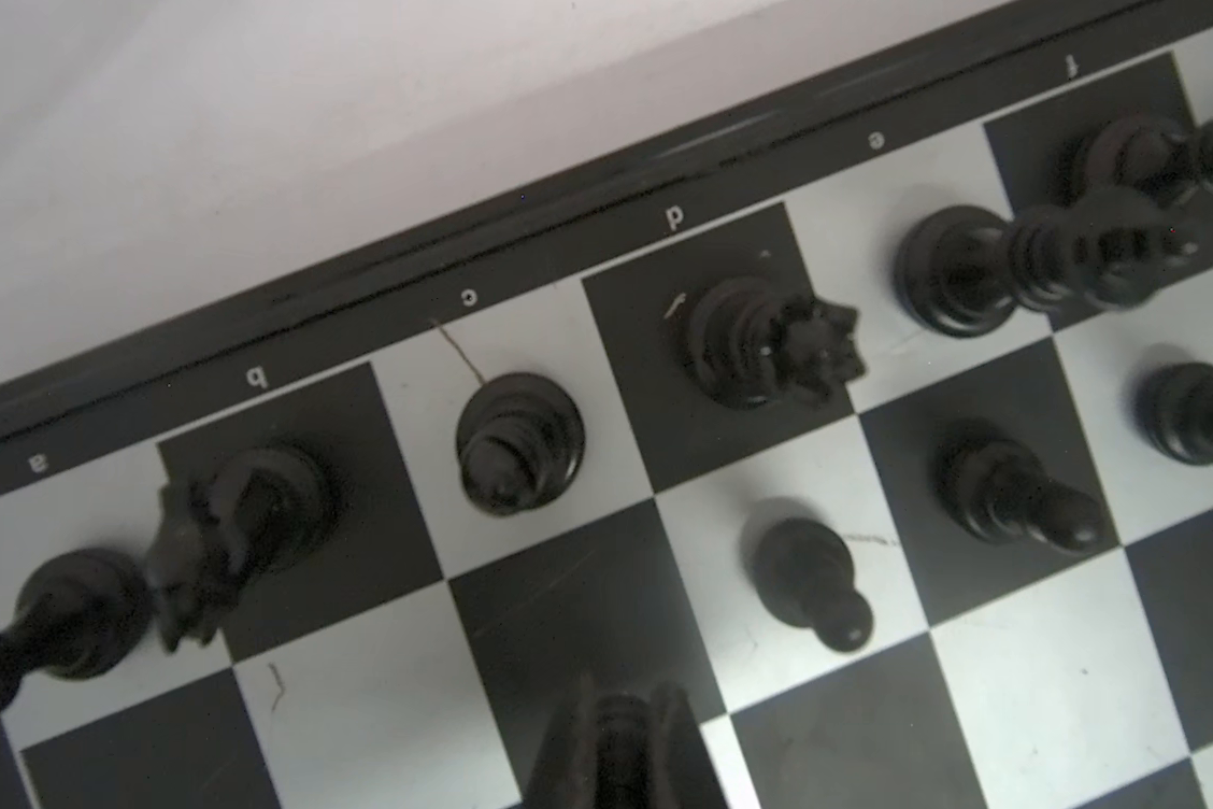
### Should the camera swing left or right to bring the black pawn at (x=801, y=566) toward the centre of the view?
right

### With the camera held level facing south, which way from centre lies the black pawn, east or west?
west

